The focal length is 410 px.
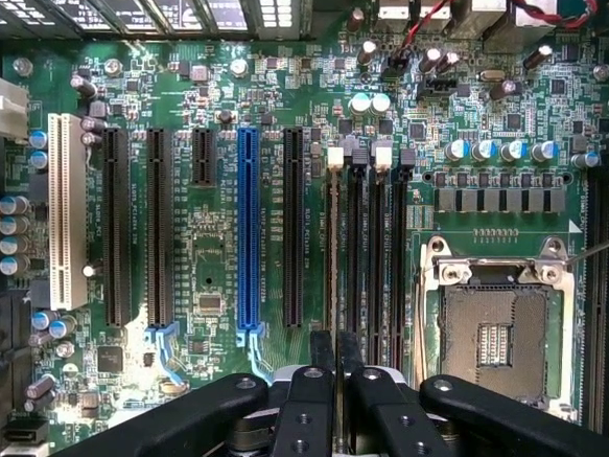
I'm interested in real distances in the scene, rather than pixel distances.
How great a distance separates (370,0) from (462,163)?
85mm

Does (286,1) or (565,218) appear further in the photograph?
(565,218)

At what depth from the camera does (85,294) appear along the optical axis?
0.611 ft

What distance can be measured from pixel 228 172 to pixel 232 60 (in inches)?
2.03

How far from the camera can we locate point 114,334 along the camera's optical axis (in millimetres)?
191

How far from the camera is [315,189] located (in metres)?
0.19

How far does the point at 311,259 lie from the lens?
191 millimetres

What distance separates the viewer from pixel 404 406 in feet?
0.30

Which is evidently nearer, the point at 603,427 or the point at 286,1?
the point at 286,1

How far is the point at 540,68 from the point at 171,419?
0.685ft

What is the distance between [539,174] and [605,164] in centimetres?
2.9

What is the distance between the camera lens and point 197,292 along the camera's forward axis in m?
0.19

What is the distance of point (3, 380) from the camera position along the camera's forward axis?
5.64 inches

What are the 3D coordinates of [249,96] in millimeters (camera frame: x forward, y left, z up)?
(189, 26, 61)

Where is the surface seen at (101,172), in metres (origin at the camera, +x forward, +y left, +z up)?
(0.187, 0.093, 0.026)

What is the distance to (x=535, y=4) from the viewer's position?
6.35 inches

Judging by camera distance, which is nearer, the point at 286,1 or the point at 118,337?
the point at 286,1

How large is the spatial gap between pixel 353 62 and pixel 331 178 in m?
0.06

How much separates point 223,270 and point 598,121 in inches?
7.46

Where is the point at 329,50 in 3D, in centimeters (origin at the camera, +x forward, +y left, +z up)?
(18.9, -1.2, 8.2)

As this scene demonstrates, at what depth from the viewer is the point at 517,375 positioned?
195 millimetres
